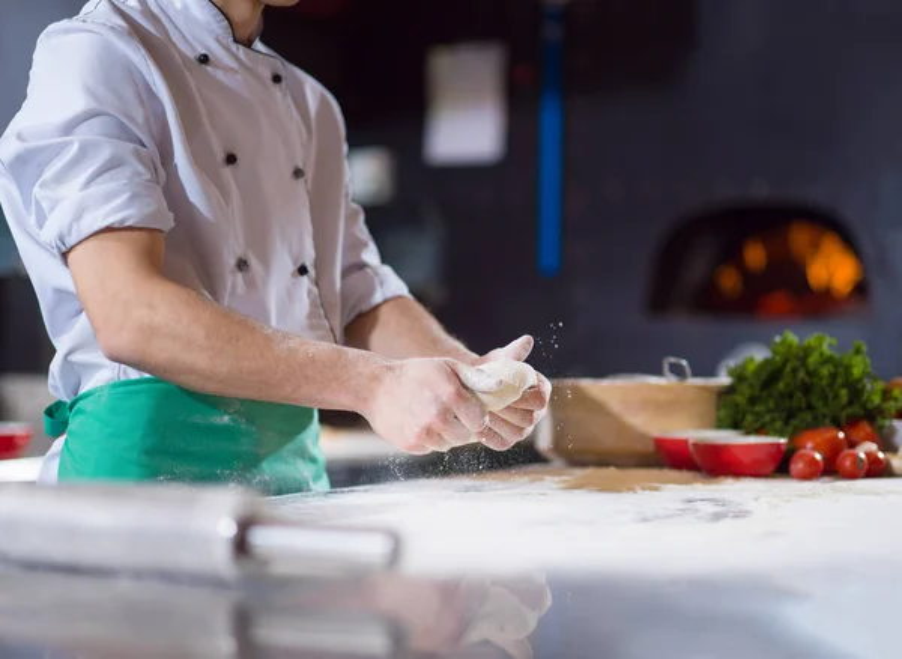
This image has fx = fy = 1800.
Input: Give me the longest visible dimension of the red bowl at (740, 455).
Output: 0.4 feet
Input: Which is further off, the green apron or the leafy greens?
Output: The leafy greens
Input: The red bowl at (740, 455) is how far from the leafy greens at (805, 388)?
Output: 0.7 feet
